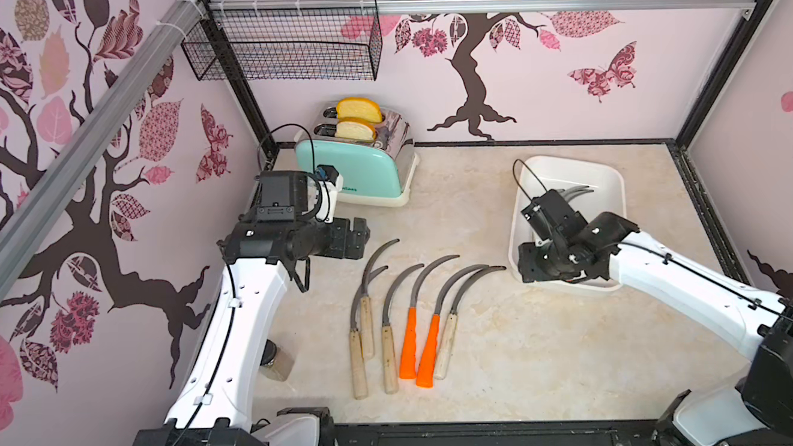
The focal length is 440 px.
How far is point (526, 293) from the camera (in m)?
0.95
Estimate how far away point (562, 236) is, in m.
0.63
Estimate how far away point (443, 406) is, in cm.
81.2
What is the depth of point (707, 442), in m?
0.61
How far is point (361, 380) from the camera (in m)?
0.82
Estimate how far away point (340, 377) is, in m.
0.85
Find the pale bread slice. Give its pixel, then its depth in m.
(353, 129), 0.997 m
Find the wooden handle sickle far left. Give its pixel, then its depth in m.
(359, 373), 0.831 m
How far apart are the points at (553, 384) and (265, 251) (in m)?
0.61
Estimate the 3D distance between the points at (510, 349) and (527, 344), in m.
0.04
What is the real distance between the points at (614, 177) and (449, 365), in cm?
58.9
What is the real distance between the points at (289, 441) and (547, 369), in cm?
49.3
